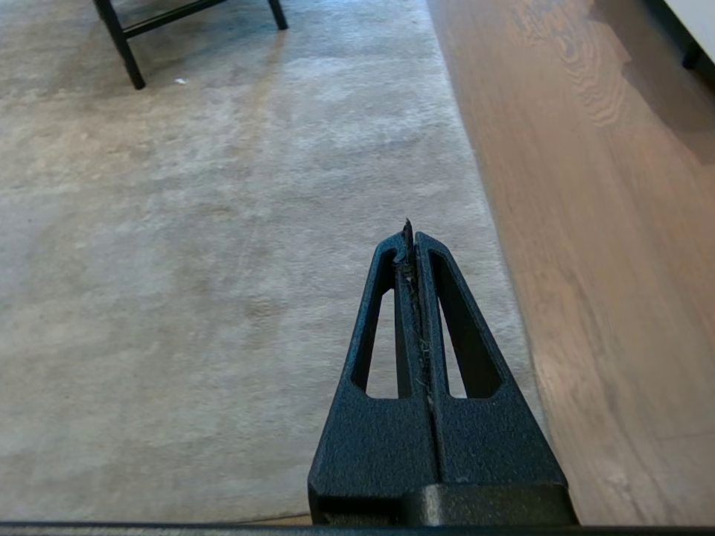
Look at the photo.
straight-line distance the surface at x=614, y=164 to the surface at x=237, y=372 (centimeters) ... 82.0
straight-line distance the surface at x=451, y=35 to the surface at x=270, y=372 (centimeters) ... 95.6
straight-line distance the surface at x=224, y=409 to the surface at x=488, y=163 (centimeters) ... 68.7
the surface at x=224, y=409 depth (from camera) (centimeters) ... 76.3
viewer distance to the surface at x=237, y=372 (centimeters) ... 79.3
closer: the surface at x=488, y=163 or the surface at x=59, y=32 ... surface at x=488, y=163
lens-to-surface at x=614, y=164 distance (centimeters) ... 95.0
